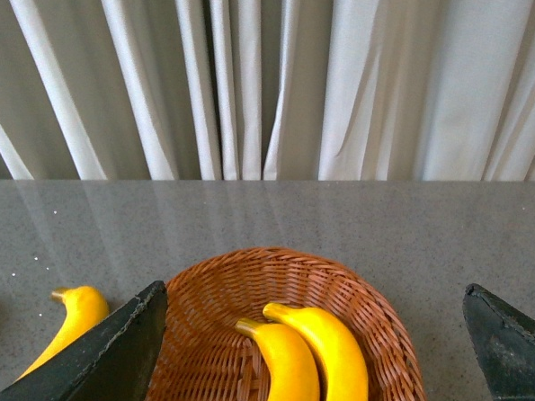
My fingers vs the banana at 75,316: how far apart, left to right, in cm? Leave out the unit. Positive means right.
-21.8
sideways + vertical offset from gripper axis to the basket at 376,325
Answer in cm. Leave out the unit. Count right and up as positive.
[+7.0, -17.3]
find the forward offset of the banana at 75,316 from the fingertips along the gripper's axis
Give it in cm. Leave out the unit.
17.6
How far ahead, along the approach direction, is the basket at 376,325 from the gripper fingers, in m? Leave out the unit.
0.146
